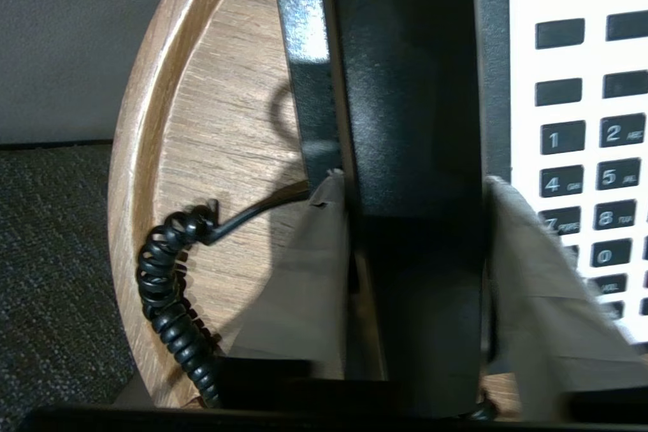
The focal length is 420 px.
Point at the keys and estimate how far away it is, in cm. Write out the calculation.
Pixel: (624, 132)
Edge pixels: (601, 133), (644, 127)
Size in the image = √((644 − 601)² + (133 − 127)²) = 43 px
Real size ≈ 1.6 cm
Distance = focal length × real size ÷ size in the image = 420 × 1.6 ÷ 43 = 15.6 cm
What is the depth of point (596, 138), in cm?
15.7
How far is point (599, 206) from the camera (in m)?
0.166
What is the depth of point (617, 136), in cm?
15.7
